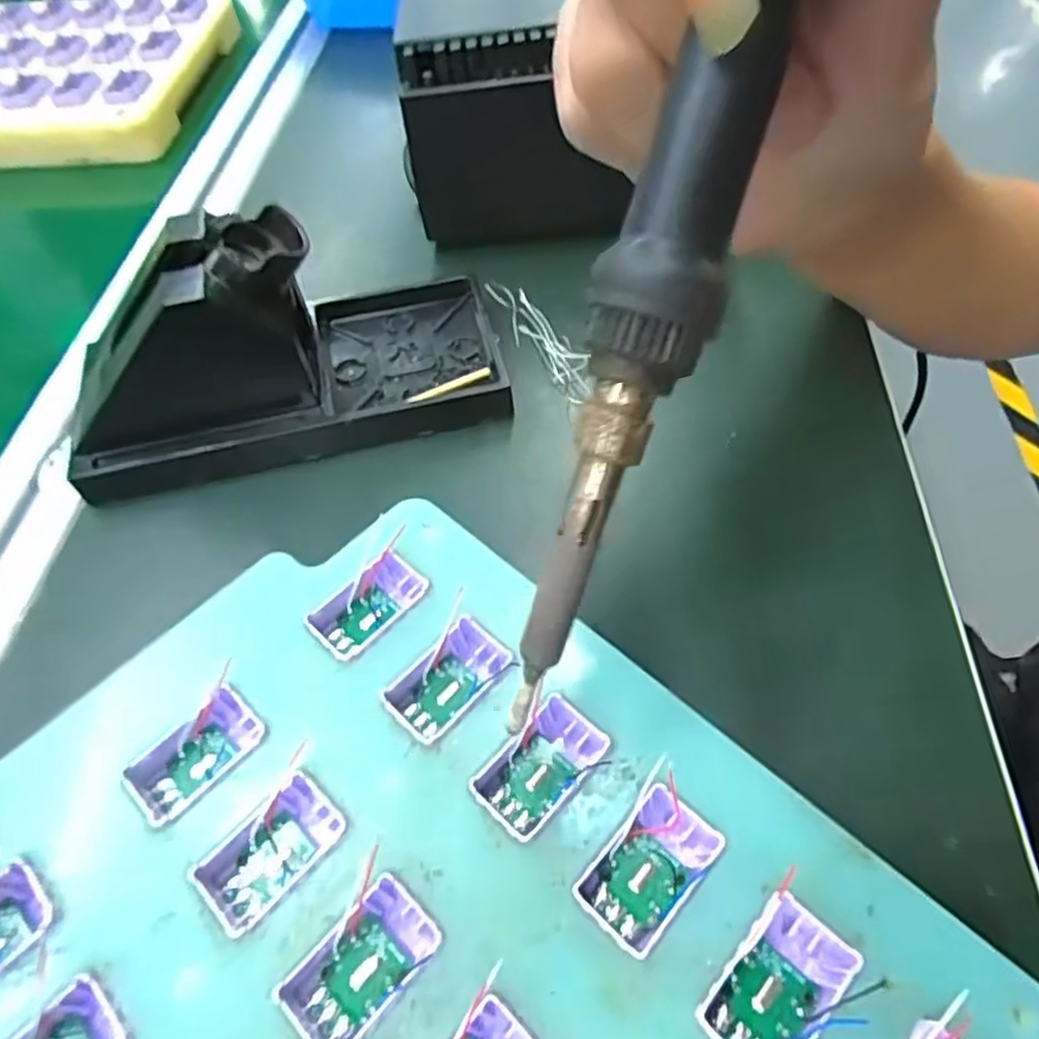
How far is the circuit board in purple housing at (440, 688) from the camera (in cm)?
18.4
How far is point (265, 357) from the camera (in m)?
0.218
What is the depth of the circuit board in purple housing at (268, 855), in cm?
16.2
